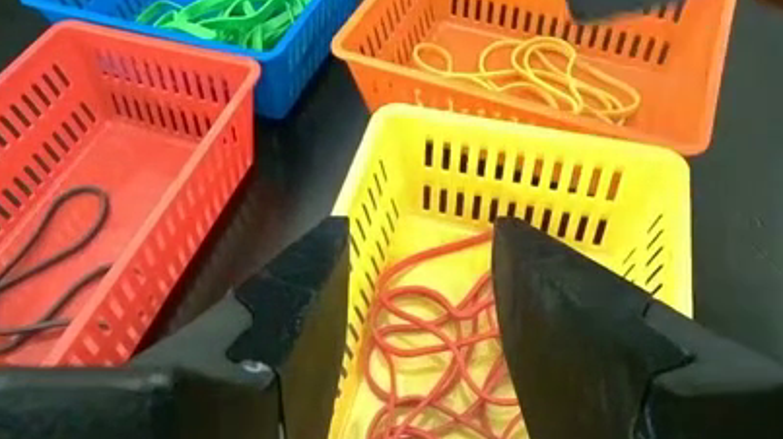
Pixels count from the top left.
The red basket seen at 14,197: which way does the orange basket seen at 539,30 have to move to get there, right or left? left
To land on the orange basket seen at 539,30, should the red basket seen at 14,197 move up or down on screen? up
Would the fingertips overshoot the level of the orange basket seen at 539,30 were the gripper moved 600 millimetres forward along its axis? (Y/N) Y
